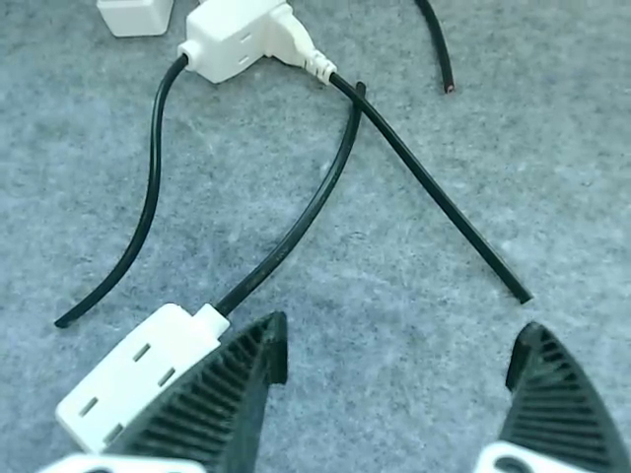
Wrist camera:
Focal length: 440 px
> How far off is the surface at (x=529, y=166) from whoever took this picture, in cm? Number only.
19.1
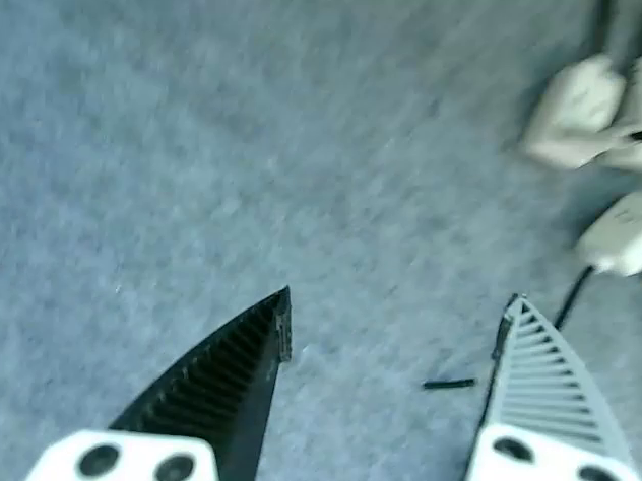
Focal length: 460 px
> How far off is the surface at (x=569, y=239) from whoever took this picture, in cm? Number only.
26.7
